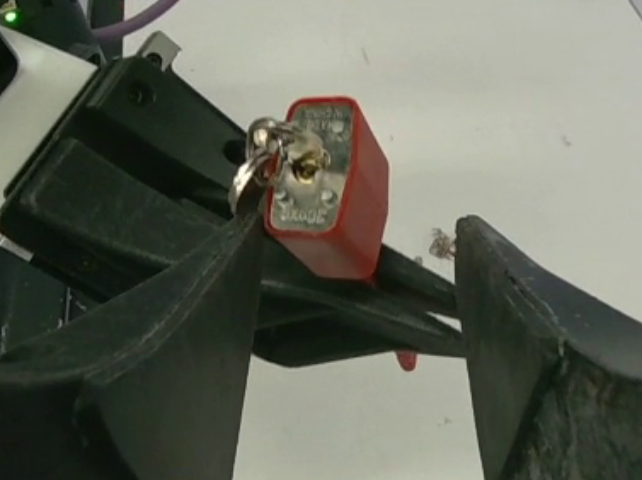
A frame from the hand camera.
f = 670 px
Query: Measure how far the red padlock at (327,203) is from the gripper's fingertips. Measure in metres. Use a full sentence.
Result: The red padlock at (327,203) sits 0.015 metres from the gripper's fingertips.
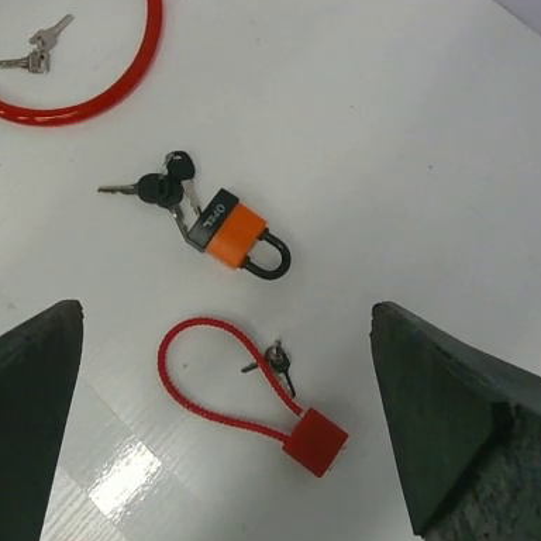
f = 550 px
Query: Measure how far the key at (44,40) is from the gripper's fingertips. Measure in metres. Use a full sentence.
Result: The key at (44,40) sits 0.373 metres from the gripper's fingertips.
